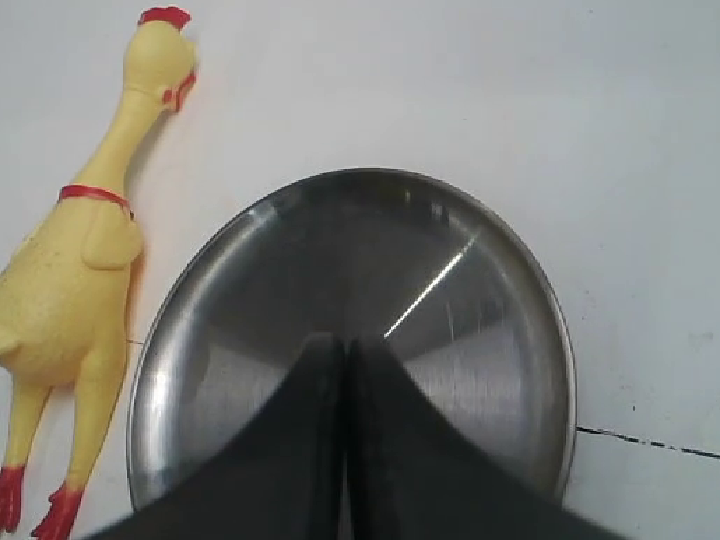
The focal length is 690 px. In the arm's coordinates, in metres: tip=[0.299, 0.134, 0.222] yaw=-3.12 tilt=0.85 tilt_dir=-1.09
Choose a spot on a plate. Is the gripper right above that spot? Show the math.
Plate: pixel (448, 270)
Where the gripper would land: (553, 477)
Error right in the image ≈ -0.047 m
Error up in the image ≈ 0.108 m
Image right, in the arm's axes = (cos(yaw), sin(yaw)) = (cos(-3.12), sin(-3.12)) = (-1.000, -0.022)
Image up, in the arm's axes = (-sin(yaw), cos(yaw)) = (0.022, -1.000)
Move = error right × image right + error up × image up = -0.047 × (-1.000, -0.022) + 0.108 × (0.022, -1.000) = (0.049, -0.107) m
Target = tip + move = (0.299, 0.134) + (0.049, -0.107) = (0.348, 0.027) m
Length of the move = √(0.049² + (-0.107)²) = 0.118 m
Lined up (within 0.02 m)? 0.118 ≥ 0.02, so no
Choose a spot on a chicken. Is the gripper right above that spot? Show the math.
Chicken: pixel (72, 283)
Where the gripper would land: (553, 477)
Error right in the image ≈ -0.277 m
Error up in the image ≈ 0.114 m
Image right, in the arm's axes = (cos(yaw), sin(yaw)) = (cos(-3.12), sin(-3.12)) = (-1.000, -0.022)
Image up, in the arm's axes = (-sin(yaw), cos(yaw)) = (0.022, -1.000)
Move = error right × image right + error up × image up = -0.277 × (-1.000, -0.022) + 0.114 × (0.022, -1.000) = (0.280, -0.108) m
Target = tip + move = (0.299, 0.134) + (0.280, -0.108) = (0.579, 0.026) m
Length of the move = √(0.280² + (-0.108)²) = 0.300 m
Lined up (within 0.02 m)? 0.300 ≥ 0.02, so no
